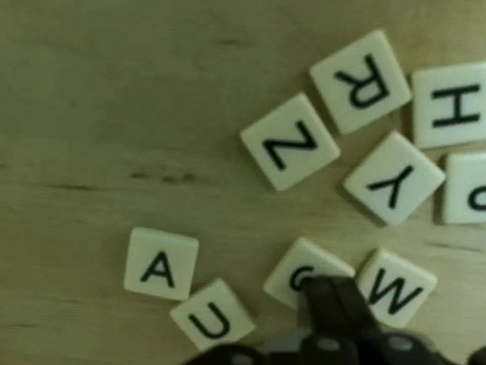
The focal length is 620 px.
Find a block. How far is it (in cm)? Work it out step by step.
Position in the image: (360, 78)
Opposite edges: (324, 102), (398, 63)
Span in pixels = sqrt((398 - 324)^2 + (102 - 63)^2) = 84 px
Real span: about 1.9 cm
Depth = focal length * real span / span in pixels = 620 * 1.9 / 84 = 14.0 cm
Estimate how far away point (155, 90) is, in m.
0.154
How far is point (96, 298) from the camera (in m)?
0.181
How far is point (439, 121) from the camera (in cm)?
14.8
